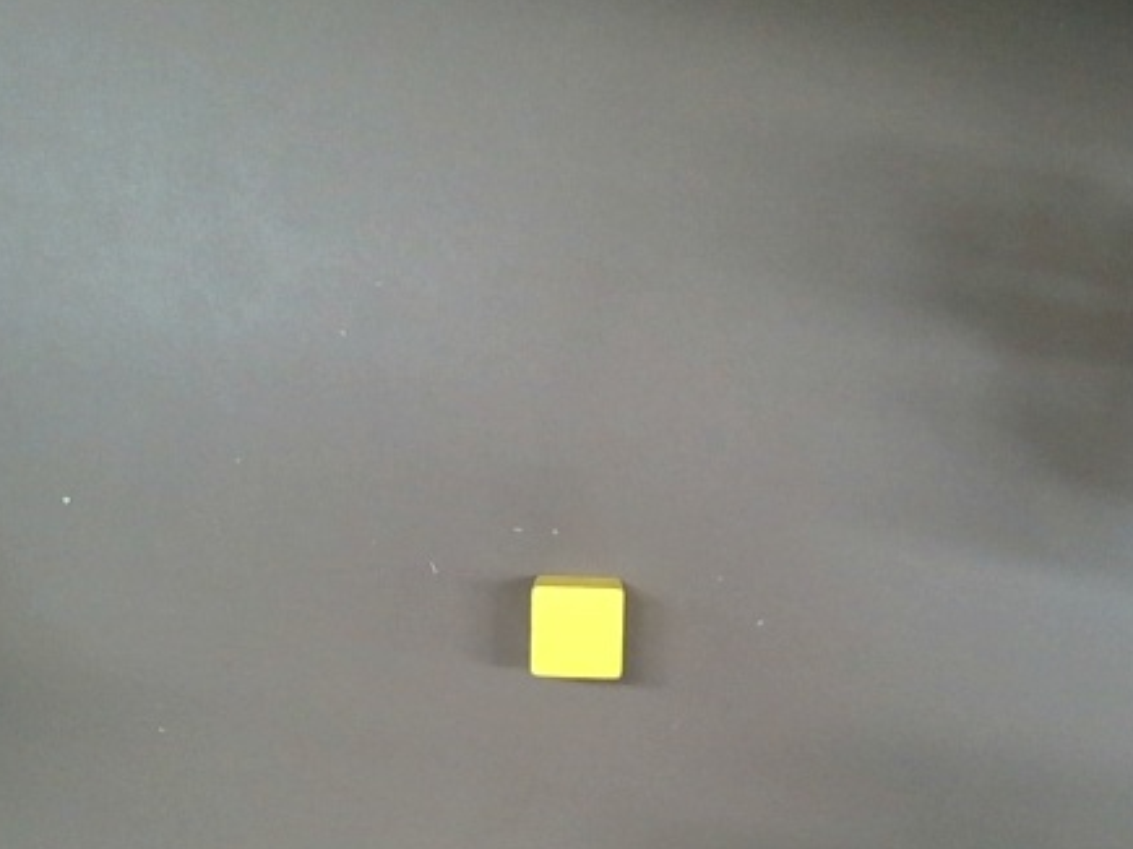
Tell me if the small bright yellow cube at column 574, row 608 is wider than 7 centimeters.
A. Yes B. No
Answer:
B
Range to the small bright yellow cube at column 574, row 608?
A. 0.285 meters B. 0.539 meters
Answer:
B
